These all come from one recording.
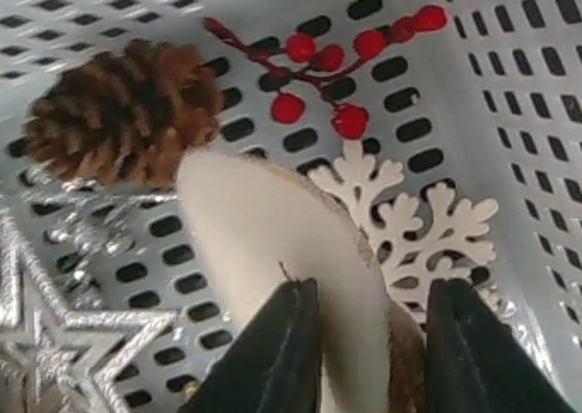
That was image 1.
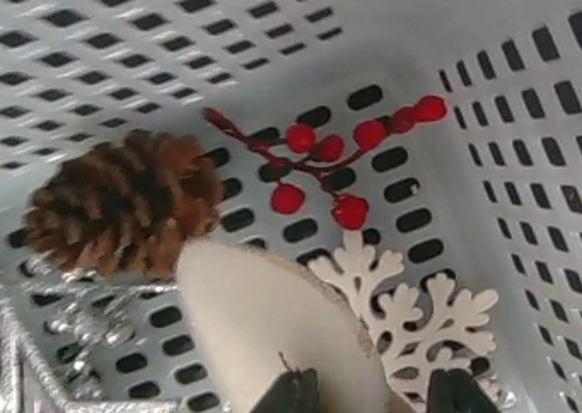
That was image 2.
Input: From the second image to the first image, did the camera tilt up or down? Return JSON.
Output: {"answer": "down"}
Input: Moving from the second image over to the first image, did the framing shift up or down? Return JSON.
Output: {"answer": "down"}
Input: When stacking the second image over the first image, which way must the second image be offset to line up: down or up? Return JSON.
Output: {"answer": "up"}
